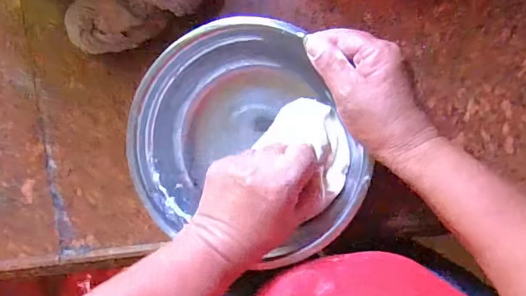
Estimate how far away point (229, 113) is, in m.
0.369
